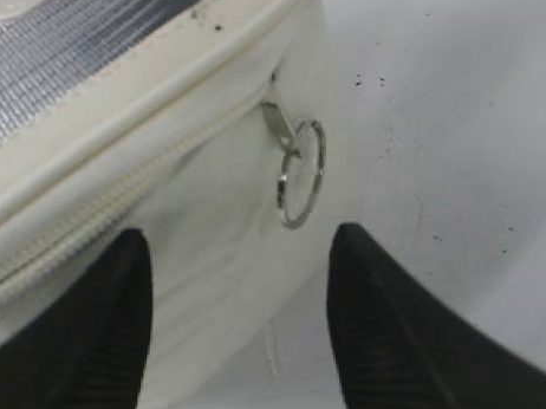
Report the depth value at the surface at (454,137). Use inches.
I'd say 9.0 inches.

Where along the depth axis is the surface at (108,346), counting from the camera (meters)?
It's about 0.090 meters away.

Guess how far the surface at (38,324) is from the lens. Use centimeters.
It's about 8.4 centimeters away.

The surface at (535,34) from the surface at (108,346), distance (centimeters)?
Around 21.8 centimeters, point to point.

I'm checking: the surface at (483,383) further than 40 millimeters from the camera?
Yes.

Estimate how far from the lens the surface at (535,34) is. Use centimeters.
Around 23.8 centimeters.

